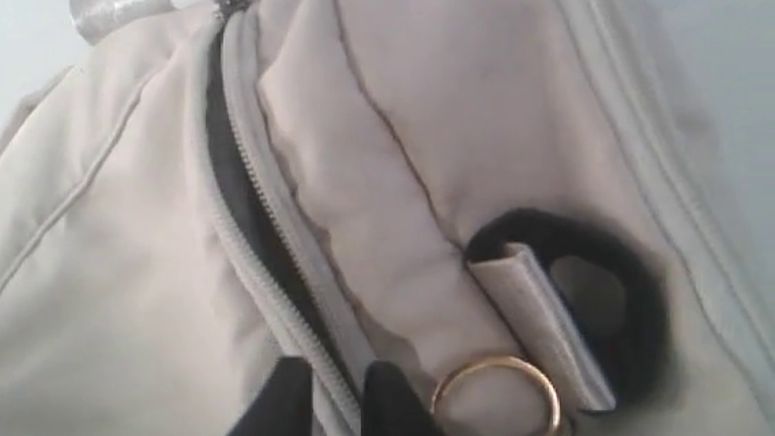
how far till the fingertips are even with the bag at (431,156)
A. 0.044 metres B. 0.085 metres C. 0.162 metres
A.
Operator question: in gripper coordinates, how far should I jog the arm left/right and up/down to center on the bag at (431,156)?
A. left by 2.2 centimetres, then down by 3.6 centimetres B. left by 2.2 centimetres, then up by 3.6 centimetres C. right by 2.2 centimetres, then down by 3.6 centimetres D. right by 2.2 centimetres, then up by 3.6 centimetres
D.
